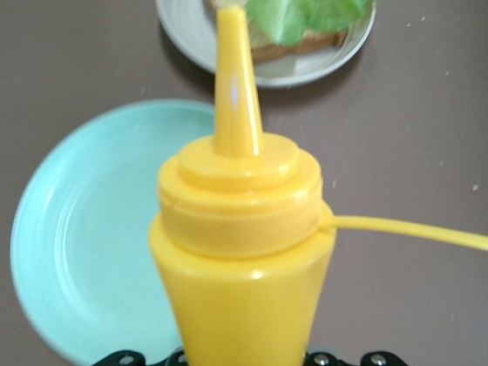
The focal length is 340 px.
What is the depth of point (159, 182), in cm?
6.7
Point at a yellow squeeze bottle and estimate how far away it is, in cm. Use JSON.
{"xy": [240, 250], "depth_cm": 6.3}
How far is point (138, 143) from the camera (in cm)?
27.2
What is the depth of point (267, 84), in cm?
28.3
